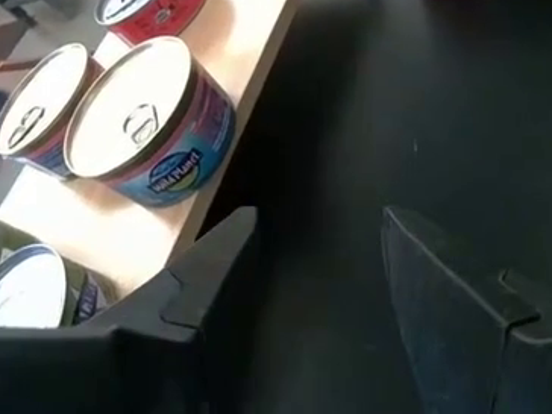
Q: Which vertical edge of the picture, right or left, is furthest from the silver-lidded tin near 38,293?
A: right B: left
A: A
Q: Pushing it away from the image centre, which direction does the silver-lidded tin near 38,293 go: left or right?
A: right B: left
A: B
